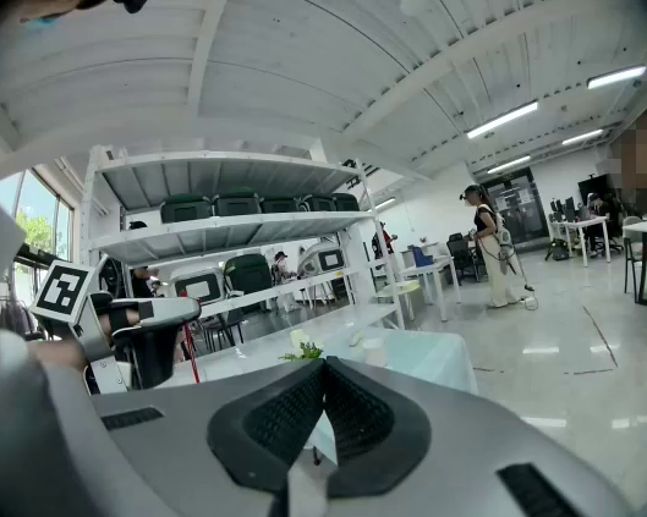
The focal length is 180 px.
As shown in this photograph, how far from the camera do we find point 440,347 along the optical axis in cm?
62.0

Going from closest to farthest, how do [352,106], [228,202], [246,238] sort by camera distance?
[228,202] < [246,238] < [352,106]

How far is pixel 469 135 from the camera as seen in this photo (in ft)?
6.88

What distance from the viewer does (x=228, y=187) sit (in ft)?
4.48

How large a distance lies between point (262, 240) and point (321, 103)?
1814mm

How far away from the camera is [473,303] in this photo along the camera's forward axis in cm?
229.3

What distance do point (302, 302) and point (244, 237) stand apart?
3767 millimetres

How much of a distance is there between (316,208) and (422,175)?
4.04 metres

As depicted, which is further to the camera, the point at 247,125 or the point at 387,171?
the point at 387,171

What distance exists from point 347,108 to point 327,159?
0.78 metres

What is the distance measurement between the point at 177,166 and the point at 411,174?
4.37 metres

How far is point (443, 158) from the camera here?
11.717 ft

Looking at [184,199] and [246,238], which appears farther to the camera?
[246,238]

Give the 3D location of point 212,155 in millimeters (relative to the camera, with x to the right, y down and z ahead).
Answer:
(-670, -624, 949)

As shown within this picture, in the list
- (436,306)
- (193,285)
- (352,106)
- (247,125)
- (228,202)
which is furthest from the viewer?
(436,306)

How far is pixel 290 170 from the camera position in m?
1.39

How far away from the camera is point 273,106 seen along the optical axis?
177.3cm

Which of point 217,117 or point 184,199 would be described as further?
point 217,117

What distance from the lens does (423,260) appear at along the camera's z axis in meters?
2.44

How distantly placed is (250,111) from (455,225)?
15.935ft

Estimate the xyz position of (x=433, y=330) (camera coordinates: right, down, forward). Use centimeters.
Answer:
(136.2, 88.5, 197.7)

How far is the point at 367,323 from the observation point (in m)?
1.31

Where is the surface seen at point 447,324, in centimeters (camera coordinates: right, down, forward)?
(158.7, 83.7, 201.3)
